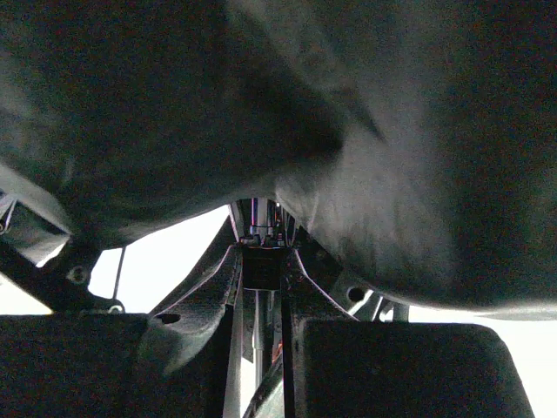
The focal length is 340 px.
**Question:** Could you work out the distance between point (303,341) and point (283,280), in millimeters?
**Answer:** Around 71mm, point to point.

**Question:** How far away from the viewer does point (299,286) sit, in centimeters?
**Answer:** It's roughly 10cm from the lens.

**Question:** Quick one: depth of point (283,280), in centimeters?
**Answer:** Close to 10cm.

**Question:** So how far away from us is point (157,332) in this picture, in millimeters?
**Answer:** Estimated at 33mm.

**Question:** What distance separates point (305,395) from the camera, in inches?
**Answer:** It's about 1in away.

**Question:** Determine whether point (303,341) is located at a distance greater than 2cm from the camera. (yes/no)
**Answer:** yes

